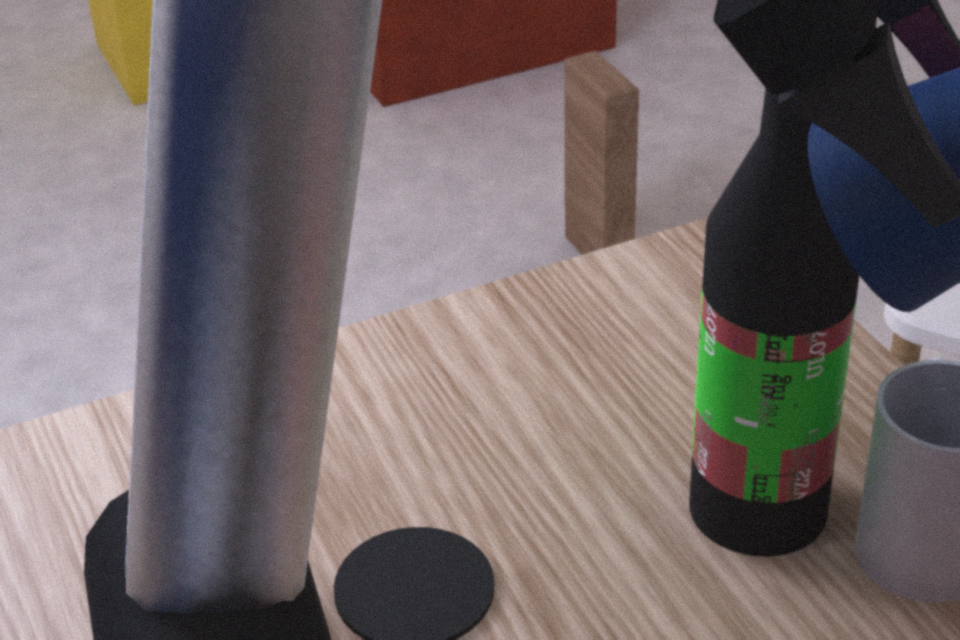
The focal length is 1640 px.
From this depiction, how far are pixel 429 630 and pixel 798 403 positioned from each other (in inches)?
8.64

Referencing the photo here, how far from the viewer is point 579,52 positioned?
9.528ft

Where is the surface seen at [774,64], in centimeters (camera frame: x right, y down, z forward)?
(9.0, -7.8, 50.4)

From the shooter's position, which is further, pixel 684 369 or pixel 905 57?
pixel 905 57

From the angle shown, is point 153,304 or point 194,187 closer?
point 194,187

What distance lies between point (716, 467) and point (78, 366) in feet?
5.109

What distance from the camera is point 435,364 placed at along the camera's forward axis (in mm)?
1018

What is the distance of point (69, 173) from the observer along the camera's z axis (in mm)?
2660

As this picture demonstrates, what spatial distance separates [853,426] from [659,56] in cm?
202.1

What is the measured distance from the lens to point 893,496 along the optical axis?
821 mm

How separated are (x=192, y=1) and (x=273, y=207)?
0.065 meters

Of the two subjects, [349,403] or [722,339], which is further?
[349,403]

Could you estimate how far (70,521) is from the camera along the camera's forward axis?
3.011ft

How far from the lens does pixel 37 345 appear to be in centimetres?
230.0

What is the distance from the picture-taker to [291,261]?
491mm

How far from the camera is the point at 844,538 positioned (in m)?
0.888

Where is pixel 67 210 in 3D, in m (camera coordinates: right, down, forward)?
(-0.647, -0.172, 2.573)
